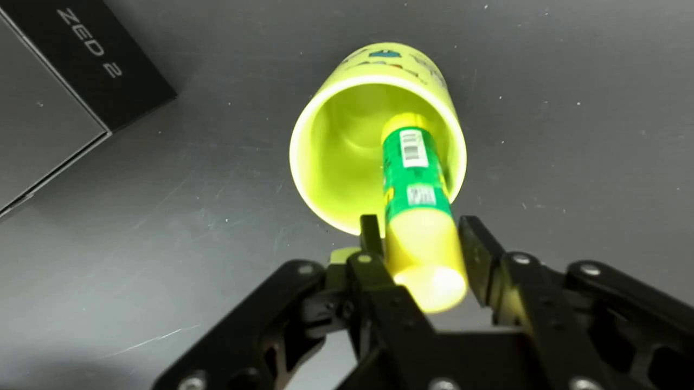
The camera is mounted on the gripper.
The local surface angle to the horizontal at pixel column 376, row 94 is 1°.
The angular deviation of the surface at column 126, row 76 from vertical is 0°.
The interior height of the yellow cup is 92mm.
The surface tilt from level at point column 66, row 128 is 2°.
